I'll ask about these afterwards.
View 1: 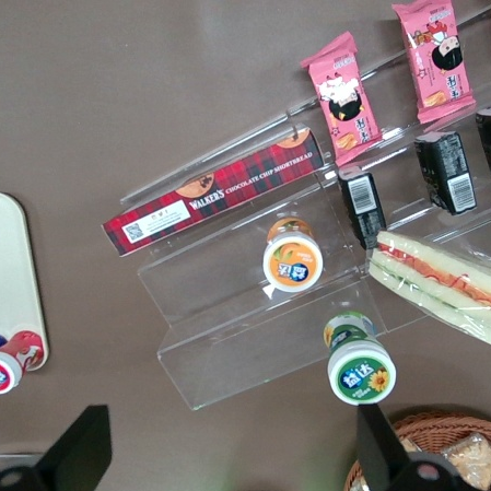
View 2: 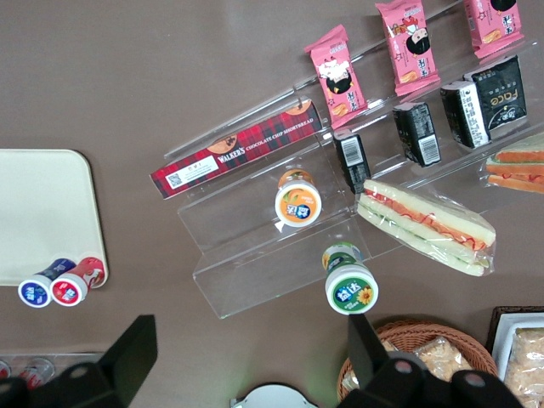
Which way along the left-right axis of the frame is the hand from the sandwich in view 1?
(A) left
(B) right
A
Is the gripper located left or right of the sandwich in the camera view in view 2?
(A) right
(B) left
B
